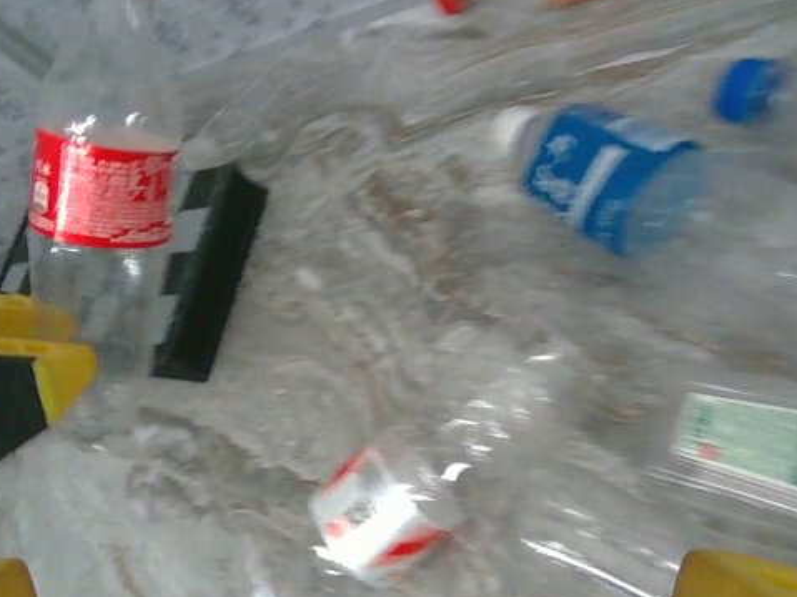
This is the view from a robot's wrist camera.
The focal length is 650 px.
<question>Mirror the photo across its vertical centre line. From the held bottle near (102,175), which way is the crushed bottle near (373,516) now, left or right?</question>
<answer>left</answer>
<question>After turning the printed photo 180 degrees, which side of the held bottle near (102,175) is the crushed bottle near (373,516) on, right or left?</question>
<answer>left</answer>
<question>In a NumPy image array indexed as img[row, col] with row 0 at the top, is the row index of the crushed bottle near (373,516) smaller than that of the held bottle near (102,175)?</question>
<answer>no</answer>
